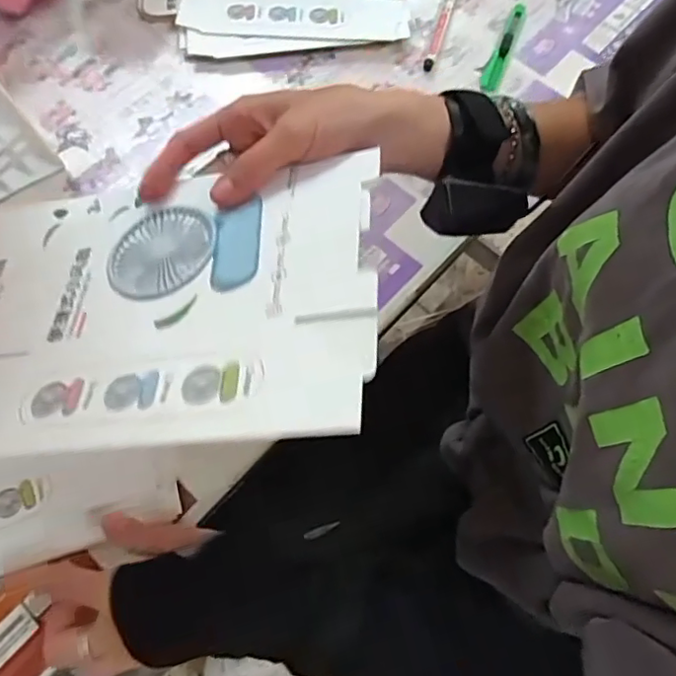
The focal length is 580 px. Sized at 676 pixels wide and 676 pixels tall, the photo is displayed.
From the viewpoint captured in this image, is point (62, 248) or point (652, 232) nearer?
point (652, 232)

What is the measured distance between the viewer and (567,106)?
402 mm

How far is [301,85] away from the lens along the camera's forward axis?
565mm

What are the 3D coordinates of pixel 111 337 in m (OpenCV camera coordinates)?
(-0.115, -0.001, 0.305)

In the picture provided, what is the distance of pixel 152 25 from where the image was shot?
0.588m

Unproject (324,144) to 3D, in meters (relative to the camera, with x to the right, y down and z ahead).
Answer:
(-0.007, -0.107, 0.323)

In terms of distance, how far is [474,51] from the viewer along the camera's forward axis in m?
0.560

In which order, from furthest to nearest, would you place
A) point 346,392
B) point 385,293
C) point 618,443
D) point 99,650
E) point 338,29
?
point 338,29 → point 385,293 → point 99,650 → point 618,443 → point 346,392

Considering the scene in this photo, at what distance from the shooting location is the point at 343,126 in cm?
32.4

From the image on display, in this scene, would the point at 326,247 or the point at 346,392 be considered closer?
the point at 346,392

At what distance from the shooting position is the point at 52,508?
0.408 metres

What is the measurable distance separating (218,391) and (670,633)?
25.1 centimetres

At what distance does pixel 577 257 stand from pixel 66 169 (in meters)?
0.439

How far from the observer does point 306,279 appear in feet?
0.948

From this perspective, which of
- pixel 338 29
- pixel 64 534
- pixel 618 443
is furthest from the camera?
pixel 338 29

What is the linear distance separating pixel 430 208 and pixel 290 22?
311mm

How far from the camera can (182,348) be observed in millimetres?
288

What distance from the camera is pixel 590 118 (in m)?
0.381

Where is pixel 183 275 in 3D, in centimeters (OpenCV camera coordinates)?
(-8.1, -3.3, 31.3)

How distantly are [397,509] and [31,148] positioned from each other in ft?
1.431

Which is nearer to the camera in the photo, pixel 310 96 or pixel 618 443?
pixel 618 443

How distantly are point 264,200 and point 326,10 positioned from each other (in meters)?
0.344

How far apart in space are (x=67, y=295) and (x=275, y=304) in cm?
12.6
